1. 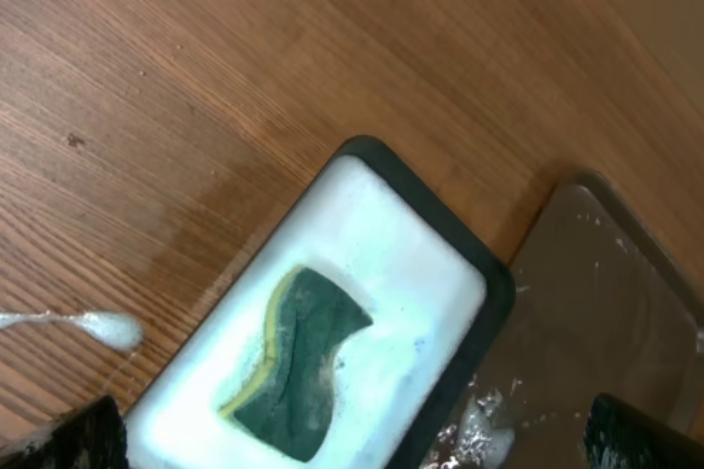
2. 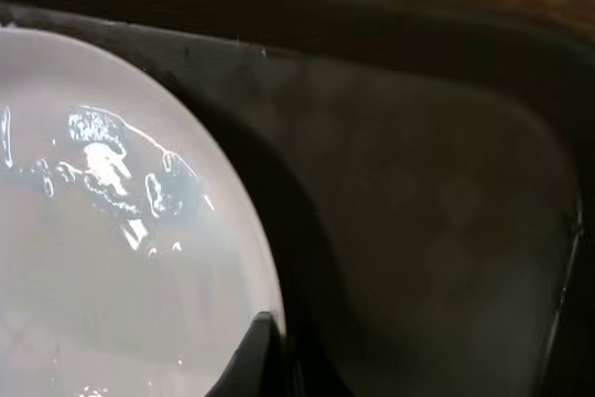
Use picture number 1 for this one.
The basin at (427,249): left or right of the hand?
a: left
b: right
b
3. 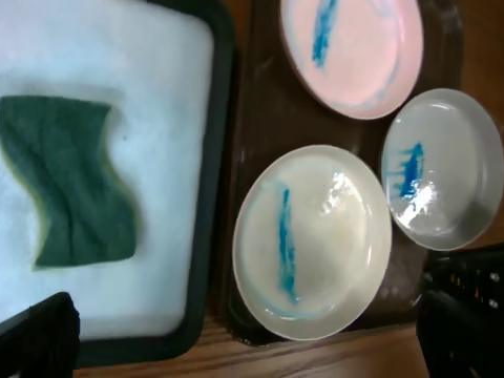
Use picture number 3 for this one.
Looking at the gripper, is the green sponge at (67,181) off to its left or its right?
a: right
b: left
b
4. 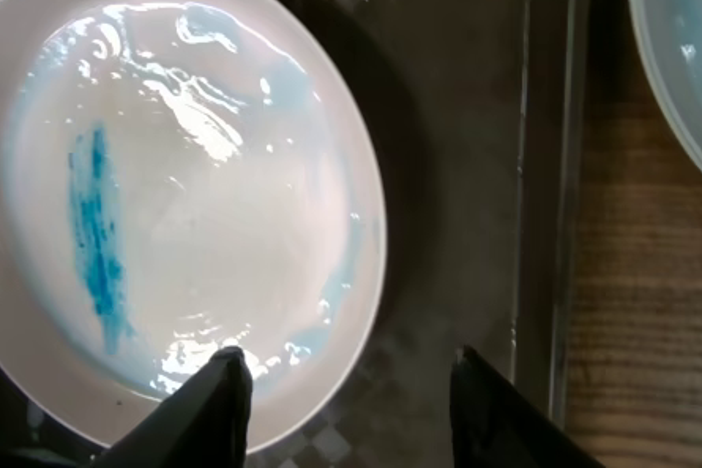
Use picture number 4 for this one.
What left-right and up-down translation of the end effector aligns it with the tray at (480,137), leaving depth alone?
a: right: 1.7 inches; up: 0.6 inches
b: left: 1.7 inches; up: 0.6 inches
a
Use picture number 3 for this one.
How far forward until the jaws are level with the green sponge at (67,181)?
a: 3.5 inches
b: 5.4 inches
b
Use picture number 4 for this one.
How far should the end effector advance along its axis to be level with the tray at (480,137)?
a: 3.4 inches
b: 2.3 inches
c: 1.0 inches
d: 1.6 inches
a
